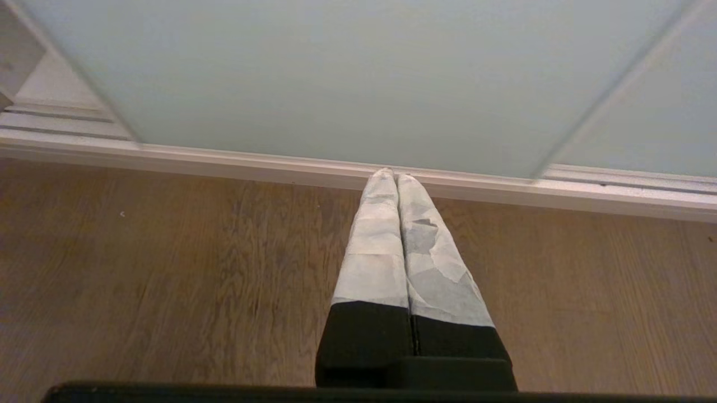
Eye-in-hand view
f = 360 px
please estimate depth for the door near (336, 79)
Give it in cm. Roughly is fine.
54 cm
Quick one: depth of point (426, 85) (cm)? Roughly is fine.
53 cm
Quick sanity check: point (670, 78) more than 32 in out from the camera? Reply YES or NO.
NO
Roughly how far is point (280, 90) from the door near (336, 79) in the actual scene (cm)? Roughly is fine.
9 cm
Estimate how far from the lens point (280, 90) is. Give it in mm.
568 mm
